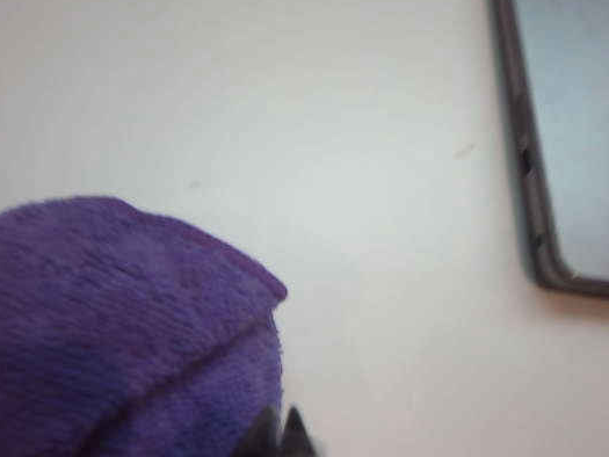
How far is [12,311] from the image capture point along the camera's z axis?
0.129 metres

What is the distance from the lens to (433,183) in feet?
0.824

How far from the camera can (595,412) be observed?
0.709 feet

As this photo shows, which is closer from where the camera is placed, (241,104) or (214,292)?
(214,292)

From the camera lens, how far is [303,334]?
0.207 m

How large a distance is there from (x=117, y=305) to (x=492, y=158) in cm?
20.3

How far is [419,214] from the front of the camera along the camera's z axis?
24.2 cm

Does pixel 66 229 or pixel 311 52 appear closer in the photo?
pixel 66 229

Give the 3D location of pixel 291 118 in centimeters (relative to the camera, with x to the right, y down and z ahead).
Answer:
(-0.6, -5.2, 25.1)

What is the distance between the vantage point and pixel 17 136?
0.721 feet

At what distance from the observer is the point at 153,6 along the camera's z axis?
0.264 meters

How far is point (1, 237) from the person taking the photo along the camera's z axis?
5.59 inches

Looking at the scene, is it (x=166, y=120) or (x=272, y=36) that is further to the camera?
(x=272, y=36)

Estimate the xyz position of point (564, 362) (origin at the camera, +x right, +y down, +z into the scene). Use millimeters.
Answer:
(112, 58, 224)

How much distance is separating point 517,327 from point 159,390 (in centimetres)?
16.1

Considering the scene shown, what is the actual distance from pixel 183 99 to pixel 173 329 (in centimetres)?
14.1

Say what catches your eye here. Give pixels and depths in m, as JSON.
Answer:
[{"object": "purple terry", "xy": [91, 343], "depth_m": 0.127}]

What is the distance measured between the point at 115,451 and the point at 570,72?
27.9cm
